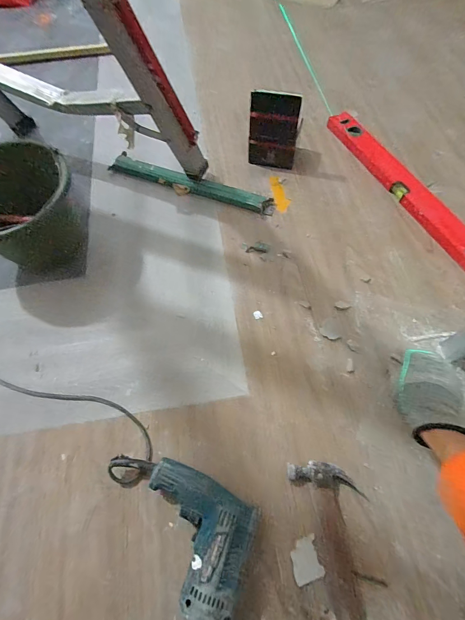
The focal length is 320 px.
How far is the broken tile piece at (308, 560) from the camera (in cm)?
46.0
